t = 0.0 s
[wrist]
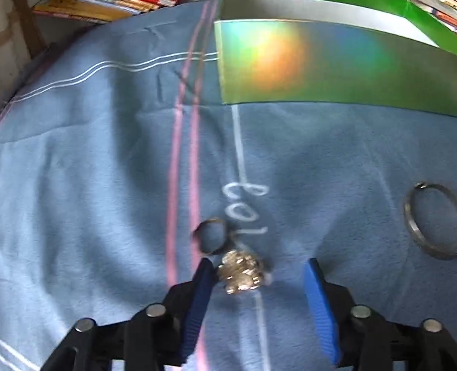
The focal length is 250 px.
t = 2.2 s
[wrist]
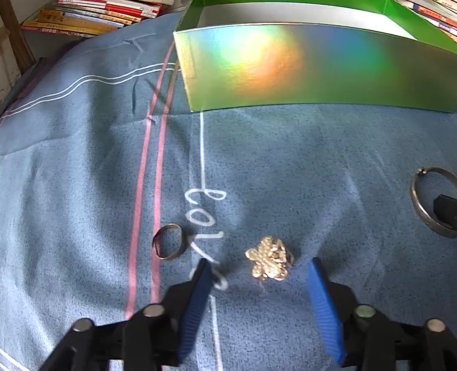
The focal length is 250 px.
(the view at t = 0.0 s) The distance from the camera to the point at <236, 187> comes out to 6.0in.
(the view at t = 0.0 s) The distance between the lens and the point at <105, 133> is 7.4in.
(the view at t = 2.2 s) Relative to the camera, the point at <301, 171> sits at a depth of 6.1in.
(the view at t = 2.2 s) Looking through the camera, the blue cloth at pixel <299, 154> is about 6.4in away.
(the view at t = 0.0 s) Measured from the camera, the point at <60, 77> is 11.0in away.
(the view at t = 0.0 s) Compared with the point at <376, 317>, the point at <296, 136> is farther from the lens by 4.2in.
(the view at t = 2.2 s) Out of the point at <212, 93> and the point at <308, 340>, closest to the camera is the point at <308, 340>.
